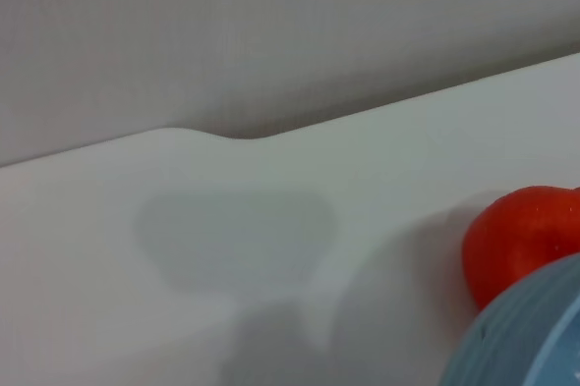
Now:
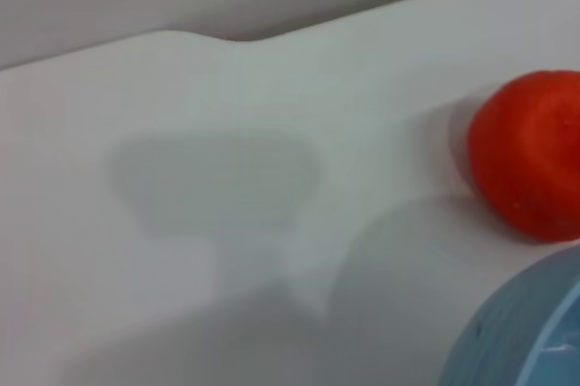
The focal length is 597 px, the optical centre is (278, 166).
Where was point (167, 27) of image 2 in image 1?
[173, 125]
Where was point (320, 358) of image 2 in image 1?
out of view
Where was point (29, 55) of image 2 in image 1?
[36, 153]
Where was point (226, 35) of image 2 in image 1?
[231, 132]
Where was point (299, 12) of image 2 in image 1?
[303, 110]
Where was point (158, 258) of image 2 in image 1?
[149, 366]
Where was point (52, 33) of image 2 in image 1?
[60, 134]
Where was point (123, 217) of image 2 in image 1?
[116, 320]
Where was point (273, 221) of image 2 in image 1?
[268, 328]
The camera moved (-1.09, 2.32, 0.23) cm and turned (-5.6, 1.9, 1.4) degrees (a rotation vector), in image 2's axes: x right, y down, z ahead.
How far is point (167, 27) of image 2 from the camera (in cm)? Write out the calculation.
In image 1: (173, 125)
Lens distortion: small
Without the rotation = (173, 125) rotated by (5.6, -1.9, -1.4) degrees = (149, 68)
Disparity in y = 68 - 27 = 41 px
Pixels from centre = 68 - 166 = -98 px
Depth = (focal length × move down - pixels from centre × move ahead) / disparity = (597 × 2.32 - (-98) × 0.23) / 41 = (1385.04 - (-22.54)) / 41 = 1407.58 / 41 = 34.3 cm
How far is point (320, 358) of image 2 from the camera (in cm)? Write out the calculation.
In image 1: out of view, so can't triangulate
Depth by eye ≈ 27.4 cm
